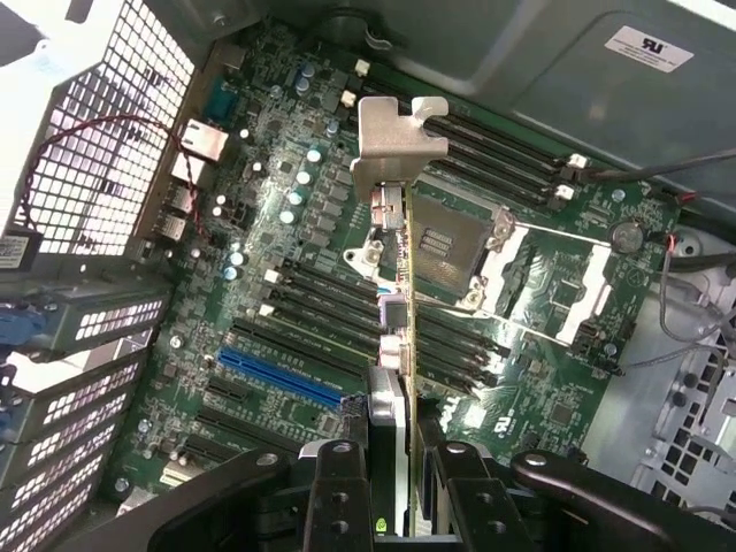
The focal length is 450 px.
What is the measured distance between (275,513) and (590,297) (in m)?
0.207

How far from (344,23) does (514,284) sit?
0.188m

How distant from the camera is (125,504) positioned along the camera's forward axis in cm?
27.1

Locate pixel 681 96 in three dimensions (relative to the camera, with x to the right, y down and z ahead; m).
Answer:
(0.140, -0.083, 0.199)

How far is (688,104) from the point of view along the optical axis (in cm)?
20.4

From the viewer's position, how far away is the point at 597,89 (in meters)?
0.221

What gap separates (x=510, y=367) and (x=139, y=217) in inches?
9.50

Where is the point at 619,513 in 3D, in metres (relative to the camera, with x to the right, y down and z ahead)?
(0.048, 0.044, 0.085)

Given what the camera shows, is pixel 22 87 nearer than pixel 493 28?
Yes

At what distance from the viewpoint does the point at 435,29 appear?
234mm

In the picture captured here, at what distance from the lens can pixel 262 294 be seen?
269 millimetres

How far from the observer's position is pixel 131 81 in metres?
0.196

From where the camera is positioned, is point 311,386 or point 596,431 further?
point 596,431

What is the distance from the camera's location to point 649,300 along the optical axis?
298 millimetres

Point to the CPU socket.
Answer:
[460,246]

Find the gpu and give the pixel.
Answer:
(398, 334)

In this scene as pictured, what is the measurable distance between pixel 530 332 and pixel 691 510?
0.146 metres

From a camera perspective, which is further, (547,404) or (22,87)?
(547,404)

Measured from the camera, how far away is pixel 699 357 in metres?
0.309
